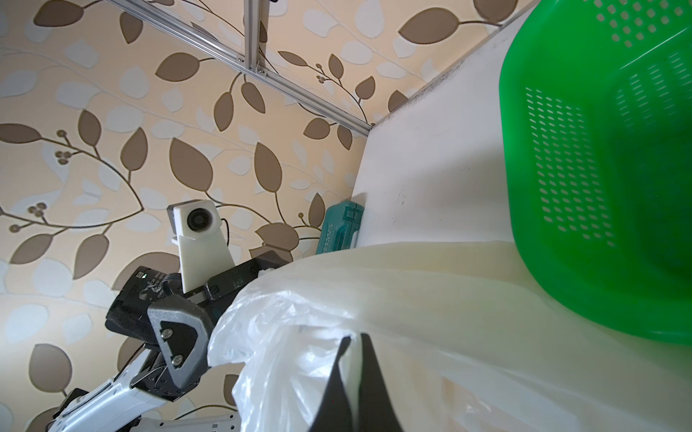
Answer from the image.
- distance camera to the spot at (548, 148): 8.2 inches
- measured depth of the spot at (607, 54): 9.2 inches
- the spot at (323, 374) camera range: 4.4 inches
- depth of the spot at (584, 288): 5.7 inches
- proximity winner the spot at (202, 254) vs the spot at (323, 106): The spot at (202, 254)
